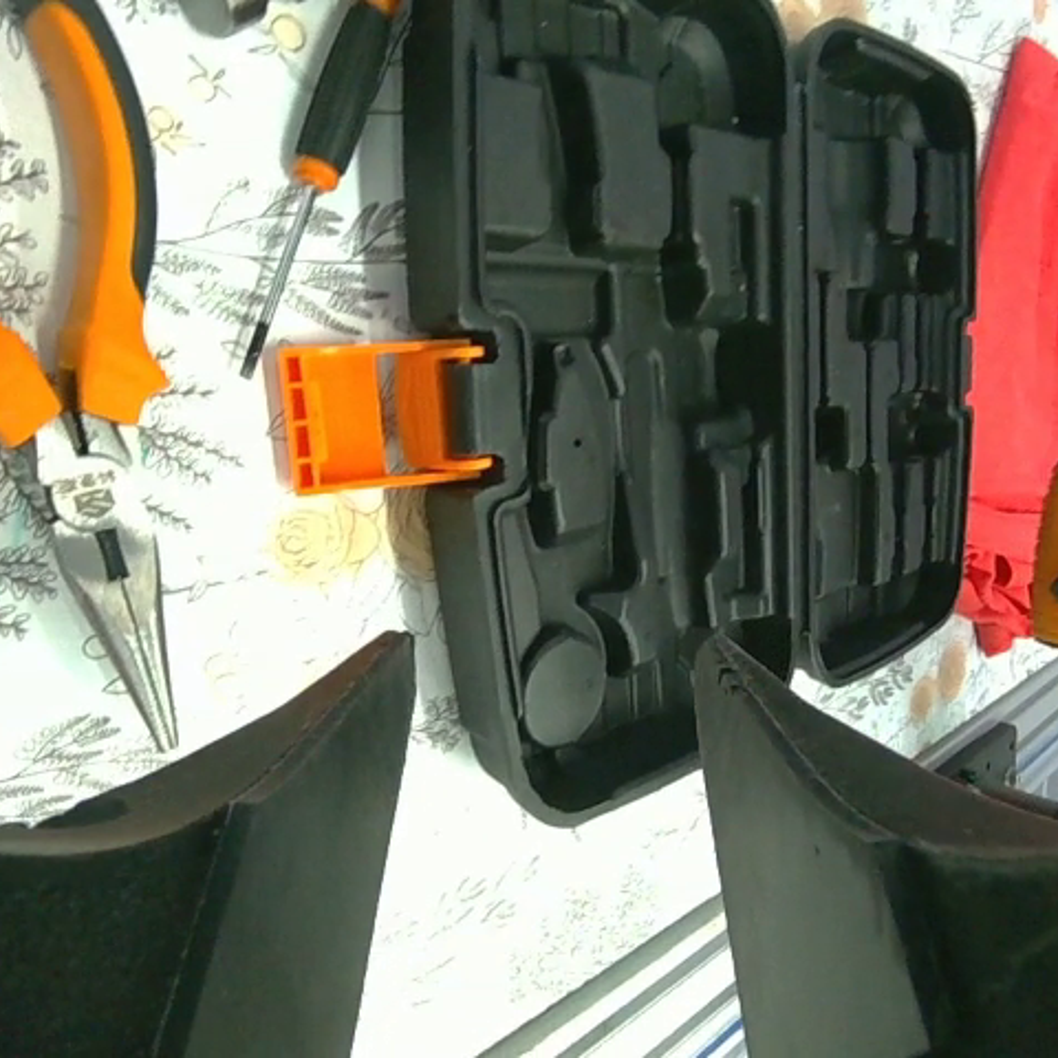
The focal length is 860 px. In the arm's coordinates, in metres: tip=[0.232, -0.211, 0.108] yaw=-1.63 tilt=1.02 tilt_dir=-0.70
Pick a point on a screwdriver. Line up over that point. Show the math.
Screwdriver: at (353, 71)
Spot straight below the gripper: (288, 577)
Offset right in the image ≈ 0.016 m
Offset up in the image ≈ 0.123 m
Image right, in the arm's axes = (cos(yaw), sin(yaw)) = (cos(-1.63), sin(-1.63)) = (-0.059, -0.998)
Image up, in the arm's axes = (-sin(yaw), cos(yaw)) = (0.998, -0.059)
Move = offset right × image right + offset up × image up = 0.016 × (-0.059, -0.998) + 0.123 × (0.998, -0.059) = (0.122, -0.023) m
Target = tip + move = (0.232, -0.211) + (0.122, -0.023) = (0.354, -0.234) m
Length of the move = √(0.122² + (-0.023)²) = 0.124 m
Lined up before the move (within 0.02 m)? 0.124 ≥ 0.02, so no
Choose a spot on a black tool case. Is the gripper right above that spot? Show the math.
Black tool case: at (695, 225)
Spot straight below the gripper: (288, 577)
Offset right in the image ≈ 0.126 m
Offset up in the image ≈ 0.102 m
Image right, in the arm's axes = (cos(yaw), sin(yaw)) = (cos(-1.63), sin(-1.63)) = (-0.059, -0.998)
Image up, in the arm's axes = (-sin(yaw), cos(yaw)) = (0.998, -0.059)
Move = offset right × image right + offset up × image up = 0.126 × (-0.059, -0.998) + 0.102 × (0.998, -0.059) = (0.094, -0.132) m
Target = tip + move = (0.232, -0.211) + (0.094, -0.132) = (0.326, -0.343) m
Length of the move = √(0.094² + (-0.132)²) = 0.162 m
Lined up (within 0.02 m)? 0.162 ≥ 0.02, so no
